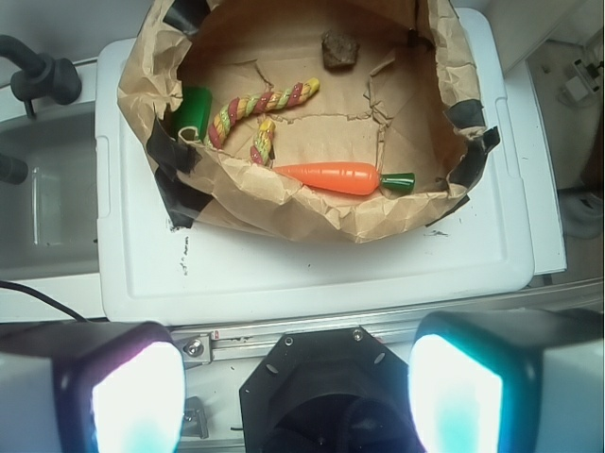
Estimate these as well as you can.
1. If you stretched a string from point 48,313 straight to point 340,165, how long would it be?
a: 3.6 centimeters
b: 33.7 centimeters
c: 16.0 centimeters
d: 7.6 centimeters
b
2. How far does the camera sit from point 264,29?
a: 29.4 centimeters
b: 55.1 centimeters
a
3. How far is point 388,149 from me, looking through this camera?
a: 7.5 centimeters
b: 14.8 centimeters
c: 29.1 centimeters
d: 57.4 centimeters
c
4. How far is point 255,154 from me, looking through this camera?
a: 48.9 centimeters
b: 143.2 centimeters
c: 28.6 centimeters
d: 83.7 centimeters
c
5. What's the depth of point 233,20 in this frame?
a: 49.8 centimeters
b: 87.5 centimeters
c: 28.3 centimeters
c
